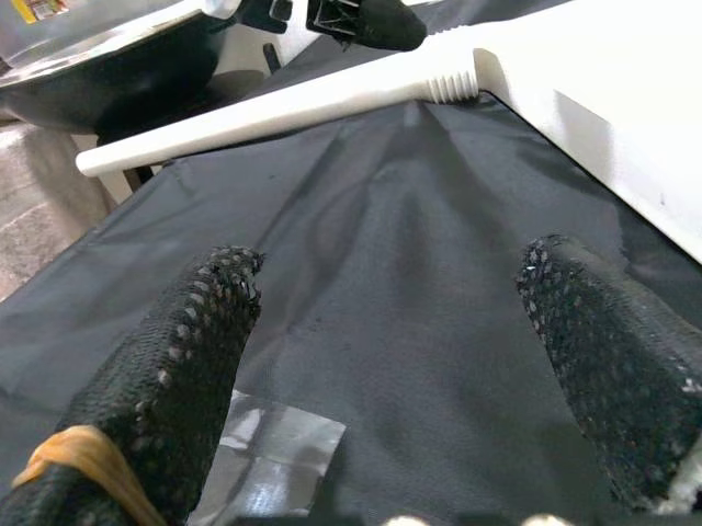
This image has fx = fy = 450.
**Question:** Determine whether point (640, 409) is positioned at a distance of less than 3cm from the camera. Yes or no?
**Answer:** No

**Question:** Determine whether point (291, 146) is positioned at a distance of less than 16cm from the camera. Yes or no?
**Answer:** No

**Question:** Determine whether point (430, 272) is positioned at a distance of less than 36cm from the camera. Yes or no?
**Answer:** Yes

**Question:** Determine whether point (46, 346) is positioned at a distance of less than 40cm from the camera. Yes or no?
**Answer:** Yes

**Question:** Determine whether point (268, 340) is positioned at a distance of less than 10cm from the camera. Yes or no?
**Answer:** No

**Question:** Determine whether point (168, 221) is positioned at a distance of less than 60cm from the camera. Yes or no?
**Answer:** Yes

